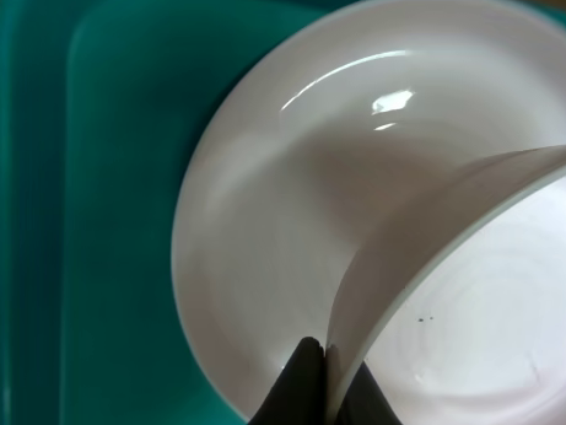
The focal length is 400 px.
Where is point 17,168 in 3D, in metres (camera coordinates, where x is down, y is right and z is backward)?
(-0.014, -0.087, -0.142)

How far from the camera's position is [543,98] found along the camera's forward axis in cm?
15.0

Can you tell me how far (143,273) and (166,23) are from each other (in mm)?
93

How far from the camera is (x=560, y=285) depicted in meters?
0.110

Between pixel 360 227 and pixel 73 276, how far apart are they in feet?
0.371

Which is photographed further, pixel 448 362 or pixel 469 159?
pixel 469 159

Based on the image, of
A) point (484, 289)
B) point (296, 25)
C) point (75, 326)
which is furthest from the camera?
point (75, 326)

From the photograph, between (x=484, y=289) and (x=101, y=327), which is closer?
(x=484, y=289)

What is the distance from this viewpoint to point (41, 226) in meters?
0.153

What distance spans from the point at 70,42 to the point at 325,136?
0.302 ft

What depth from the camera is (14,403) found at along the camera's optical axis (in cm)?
16.4

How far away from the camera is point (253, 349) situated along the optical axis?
16.7cm

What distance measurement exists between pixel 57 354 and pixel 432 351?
5.72 inches

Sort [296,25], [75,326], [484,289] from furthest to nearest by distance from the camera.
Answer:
[75,326] > [296,25] > [484,289]

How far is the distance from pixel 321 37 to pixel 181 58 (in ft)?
0.164

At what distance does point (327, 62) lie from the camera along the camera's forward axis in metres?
0.139

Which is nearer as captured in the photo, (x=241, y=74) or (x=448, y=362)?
(x=448, y=362)

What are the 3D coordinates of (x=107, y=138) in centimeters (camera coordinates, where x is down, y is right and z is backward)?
(-2.7, -6.2, -15.1)

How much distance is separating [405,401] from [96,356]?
0.410 feet

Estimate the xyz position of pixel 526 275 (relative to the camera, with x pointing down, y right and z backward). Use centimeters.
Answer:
(1.9, 7.1, -10.9)

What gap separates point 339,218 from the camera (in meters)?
0.158

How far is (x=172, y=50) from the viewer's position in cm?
14.5

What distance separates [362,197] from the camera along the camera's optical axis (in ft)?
0.514
